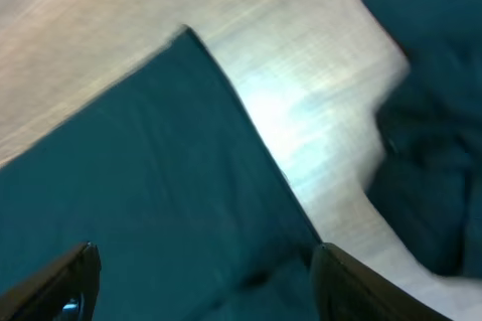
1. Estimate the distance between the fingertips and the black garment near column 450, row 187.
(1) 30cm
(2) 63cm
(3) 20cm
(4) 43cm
3
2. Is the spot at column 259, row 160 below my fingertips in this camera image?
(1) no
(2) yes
1
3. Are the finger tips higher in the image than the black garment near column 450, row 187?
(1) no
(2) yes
1
